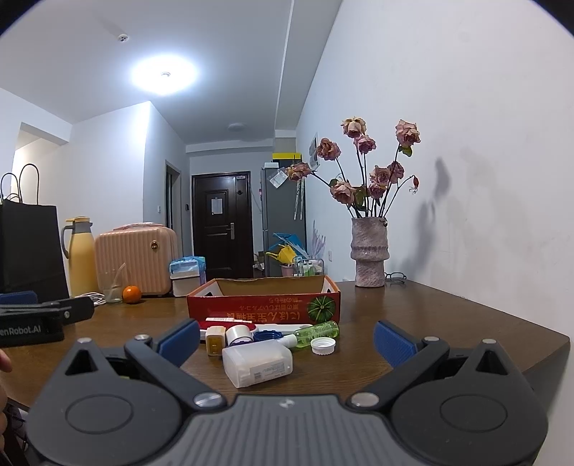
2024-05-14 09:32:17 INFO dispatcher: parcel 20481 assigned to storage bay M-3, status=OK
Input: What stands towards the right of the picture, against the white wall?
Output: It is a vase holding tall pink flowers.
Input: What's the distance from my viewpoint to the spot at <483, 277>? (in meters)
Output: 0.572 meters
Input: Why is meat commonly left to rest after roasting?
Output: Resting allows the meat to retain more of its juices when it is carved.
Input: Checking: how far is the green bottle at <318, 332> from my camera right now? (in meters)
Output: 0.457 meters
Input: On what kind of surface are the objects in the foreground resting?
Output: A brown wooden-looking tabletop.
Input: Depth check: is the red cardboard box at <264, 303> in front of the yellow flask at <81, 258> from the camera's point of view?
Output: yes
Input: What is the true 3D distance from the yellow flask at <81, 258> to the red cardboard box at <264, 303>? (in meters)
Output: 0.764 meters
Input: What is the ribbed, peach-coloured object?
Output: It is a small suitcase.
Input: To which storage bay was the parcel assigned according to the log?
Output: Storage bay M-3.
